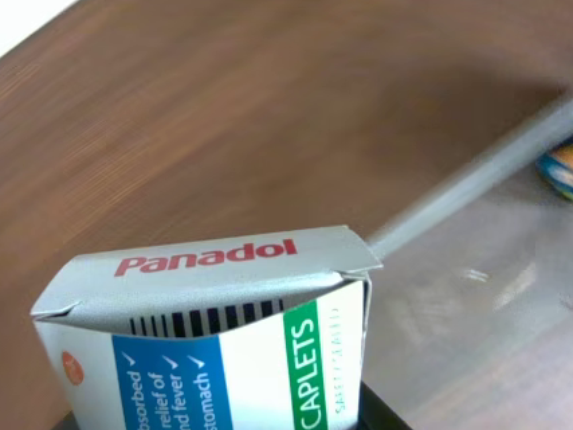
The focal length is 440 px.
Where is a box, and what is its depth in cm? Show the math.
Position in the image: (203, 332)
Edges: (47, 350), (361, 350)
Size in pixels = 361 − 47 = 314 px
Actual size ≈ 4.5 cm
Distance = focal length × actual size ÷ size in pixels = 440 × 4.5 ÷ 314 = 6.3 cm
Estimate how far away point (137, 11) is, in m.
0.33
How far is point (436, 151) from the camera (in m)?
0.31
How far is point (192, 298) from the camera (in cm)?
6.1
